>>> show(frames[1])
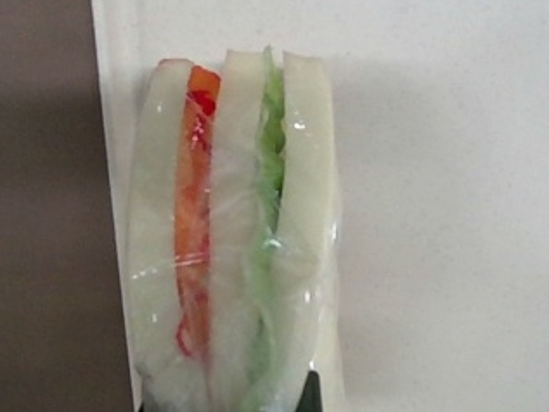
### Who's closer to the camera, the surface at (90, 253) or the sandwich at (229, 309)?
sandwich at (229, 309)

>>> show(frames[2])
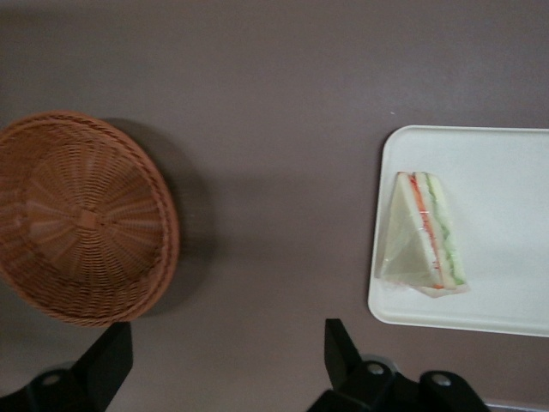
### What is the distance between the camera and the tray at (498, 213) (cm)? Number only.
41.6

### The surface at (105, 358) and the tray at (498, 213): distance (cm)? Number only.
45.5

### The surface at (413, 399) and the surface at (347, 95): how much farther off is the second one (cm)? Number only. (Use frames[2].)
31.2

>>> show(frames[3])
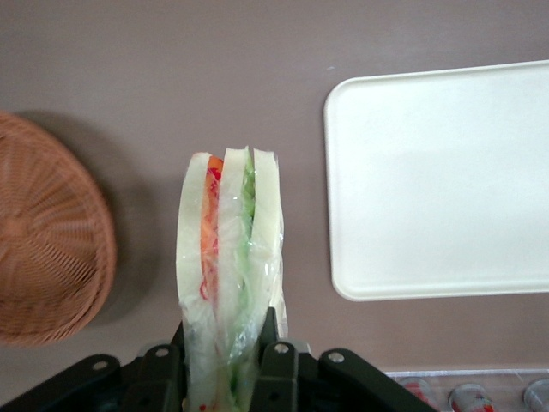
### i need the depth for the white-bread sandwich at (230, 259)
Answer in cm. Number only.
13.0

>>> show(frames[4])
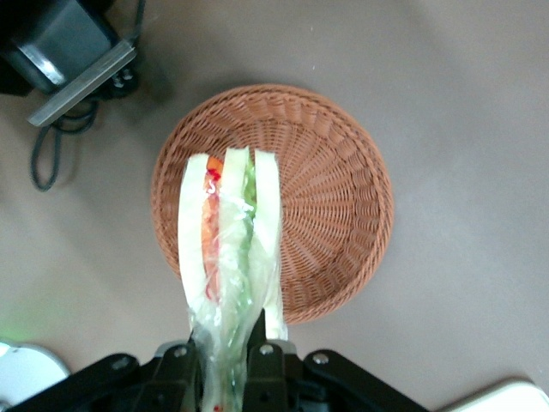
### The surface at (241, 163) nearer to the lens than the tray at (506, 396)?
yes

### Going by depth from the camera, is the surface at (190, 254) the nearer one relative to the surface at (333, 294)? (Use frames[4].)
yes

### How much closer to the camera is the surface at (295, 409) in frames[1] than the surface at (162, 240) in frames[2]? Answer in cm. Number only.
33.3

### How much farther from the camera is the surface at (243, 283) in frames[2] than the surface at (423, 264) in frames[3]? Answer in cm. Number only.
6.9

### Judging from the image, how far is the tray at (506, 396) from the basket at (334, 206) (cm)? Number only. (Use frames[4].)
36.4

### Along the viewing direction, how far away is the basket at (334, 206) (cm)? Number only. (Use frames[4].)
42.3

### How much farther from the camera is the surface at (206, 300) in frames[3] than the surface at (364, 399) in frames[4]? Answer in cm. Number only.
3.6

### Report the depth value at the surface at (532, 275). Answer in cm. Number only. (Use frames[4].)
42.5

